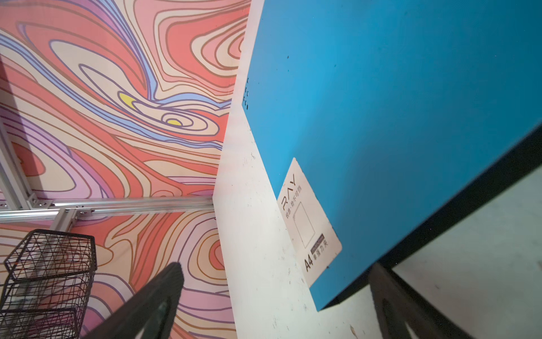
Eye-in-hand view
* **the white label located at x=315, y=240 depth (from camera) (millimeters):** 135
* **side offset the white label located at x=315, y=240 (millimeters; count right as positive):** 32
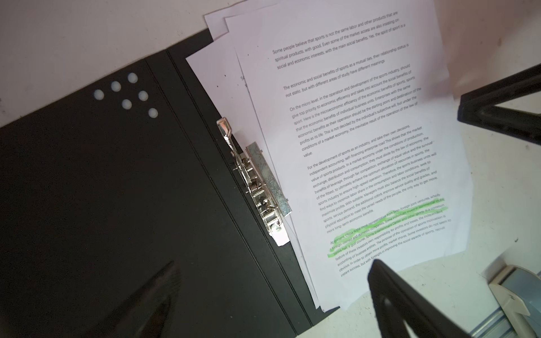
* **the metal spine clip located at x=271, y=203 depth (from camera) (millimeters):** 190
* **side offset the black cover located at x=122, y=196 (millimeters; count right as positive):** -130
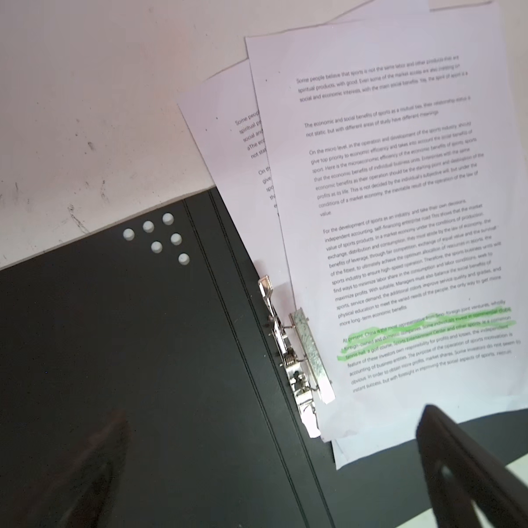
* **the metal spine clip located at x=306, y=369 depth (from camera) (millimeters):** 239
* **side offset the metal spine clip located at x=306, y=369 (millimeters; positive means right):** 33
